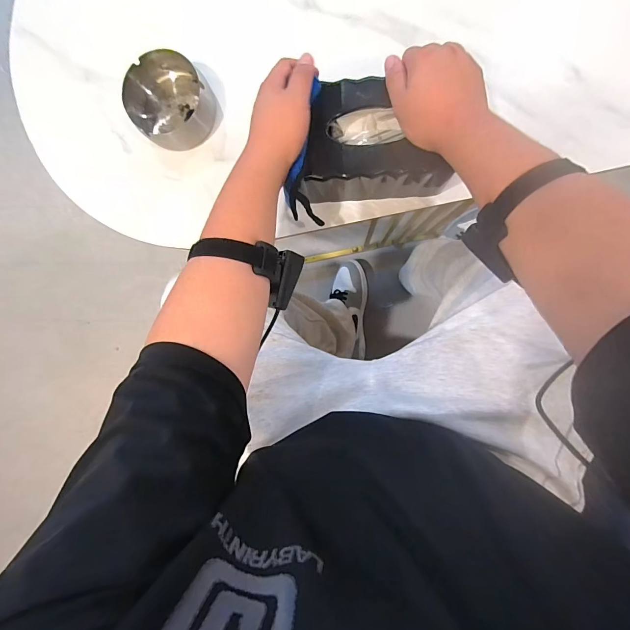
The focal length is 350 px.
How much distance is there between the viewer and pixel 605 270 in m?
0.222

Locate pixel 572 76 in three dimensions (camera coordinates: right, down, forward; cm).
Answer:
(34.1, -31.5, 45.7)

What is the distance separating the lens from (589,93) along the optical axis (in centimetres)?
45.9

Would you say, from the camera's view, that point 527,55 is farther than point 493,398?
Yes

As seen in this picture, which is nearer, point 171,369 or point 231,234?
point 171,369

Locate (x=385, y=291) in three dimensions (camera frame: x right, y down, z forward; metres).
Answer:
(0.206, -0.068, 1.006)

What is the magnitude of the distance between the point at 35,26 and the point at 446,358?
2.604ft

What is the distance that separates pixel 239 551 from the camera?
0.740 feet

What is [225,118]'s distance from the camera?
0.513m

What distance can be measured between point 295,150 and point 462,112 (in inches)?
6.81

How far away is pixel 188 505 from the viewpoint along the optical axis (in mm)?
219

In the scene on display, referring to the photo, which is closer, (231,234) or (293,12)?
(231,234)

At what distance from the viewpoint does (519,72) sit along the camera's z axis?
1.519 ft

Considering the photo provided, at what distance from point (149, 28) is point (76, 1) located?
0.370 ft

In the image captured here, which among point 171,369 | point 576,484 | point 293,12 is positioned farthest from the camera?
point 293,12

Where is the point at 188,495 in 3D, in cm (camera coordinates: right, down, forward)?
(-8.2, 11.6, 22.3)

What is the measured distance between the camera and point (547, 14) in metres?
0.447

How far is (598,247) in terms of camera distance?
0.227 metres

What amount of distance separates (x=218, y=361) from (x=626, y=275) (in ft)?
0.997

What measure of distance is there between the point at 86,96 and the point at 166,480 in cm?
61.9

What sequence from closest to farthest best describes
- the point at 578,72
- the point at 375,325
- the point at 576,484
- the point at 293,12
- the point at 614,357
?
the point at 614,357
the point at 576,484
the point at 578,72
the point at 293,12
the point at 375,325

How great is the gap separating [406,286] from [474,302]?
0.464 metres

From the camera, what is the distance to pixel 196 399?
10.63 inches
